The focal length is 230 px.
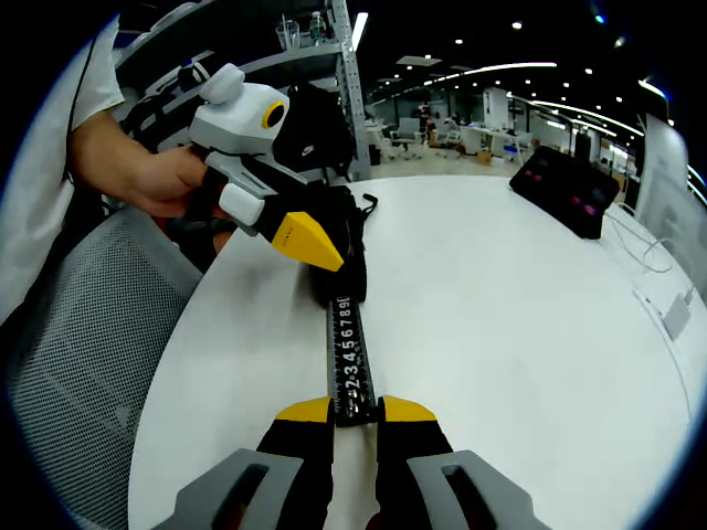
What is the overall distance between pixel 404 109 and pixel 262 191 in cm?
562.4

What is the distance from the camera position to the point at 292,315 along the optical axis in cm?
19.8

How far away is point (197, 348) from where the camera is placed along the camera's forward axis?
174mm

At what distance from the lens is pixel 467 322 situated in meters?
0.164

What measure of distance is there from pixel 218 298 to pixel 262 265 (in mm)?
70

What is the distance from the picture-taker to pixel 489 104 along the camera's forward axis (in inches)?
124.76

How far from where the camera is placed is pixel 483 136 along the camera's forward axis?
9.754 feet

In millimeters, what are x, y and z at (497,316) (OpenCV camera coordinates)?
(115, 29, 164)

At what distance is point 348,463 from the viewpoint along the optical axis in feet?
0.325

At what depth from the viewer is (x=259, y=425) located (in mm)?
118

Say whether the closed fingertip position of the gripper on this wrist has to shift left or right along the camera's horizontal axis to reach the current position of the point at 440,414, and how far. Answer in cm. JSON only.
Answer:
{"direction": "right", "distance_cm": 4.5}

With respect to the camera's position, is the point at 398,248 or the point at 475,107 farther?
the point at 475,107

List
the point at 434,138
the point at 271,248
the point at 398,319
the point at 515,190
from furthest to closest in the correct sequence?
the point at 434,138 > the point at 515,190 > the point at 271,248 > the point at 398,319

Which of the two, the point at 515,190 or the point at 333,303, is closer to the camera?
the point at 333,303

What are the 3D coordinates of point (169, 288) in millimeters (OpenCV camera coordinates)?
(-240, 10, 231)

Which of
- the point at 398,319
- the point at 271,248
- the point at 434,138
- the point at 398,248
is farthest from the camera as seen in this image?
the point at 434,138

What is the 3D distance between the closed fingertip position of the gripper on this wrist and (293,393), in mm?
48

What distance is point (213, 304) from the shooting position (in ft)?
0.734

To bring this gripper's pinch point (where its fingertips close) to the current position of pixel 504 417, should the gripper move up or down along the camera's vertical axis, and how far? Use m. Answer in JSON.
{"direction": "down", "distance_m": 0.022}

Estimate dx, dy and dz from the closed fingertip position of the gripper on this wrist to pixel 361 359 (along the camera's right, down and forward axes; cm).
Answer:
(-0.1, -1.5, 0.8)

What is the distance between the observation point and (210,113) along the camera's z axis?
107 millimetres

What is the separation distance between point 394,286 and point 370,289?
2.2 cm

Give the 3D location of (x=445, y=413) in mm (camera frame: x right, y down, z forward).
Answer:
(53, 78, 115)

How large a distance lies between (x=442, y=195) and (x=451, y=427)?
1.193 feet

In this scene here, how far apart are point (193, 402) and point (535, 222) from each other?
1.544 ft

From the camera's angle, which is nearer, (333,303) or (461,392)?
(461,392)

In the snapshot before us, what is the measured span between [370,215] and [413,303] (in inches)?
7.01
